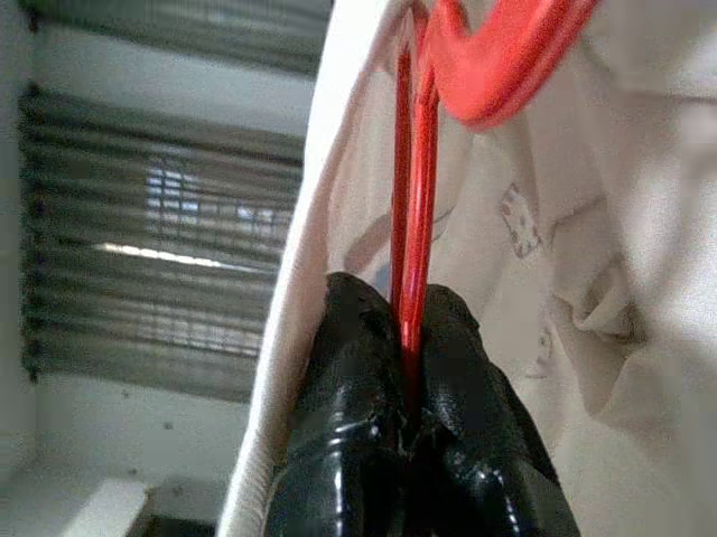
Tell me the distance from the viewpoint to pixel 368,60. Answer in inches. around 2.8 inches
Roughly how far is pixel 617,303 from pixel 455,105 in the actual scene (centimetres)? around 13.3 centimetres
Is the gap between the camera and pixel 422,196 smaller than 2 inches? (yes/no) no
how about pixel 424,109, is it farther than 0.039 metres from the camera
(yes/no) yes
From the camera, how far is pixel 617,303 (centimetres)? around 16.1 centimetres
